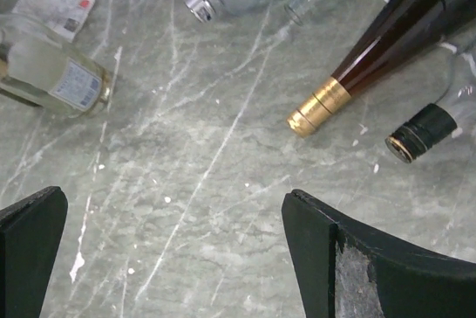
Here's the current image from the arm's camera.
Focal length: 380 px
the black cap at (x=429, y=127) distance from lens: 0.301 m
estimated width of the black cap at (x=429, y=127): 0.027 m
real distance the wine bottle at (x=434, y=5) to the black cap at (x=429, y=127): 0.111 m
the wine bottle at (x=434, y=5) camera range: 0.324 m
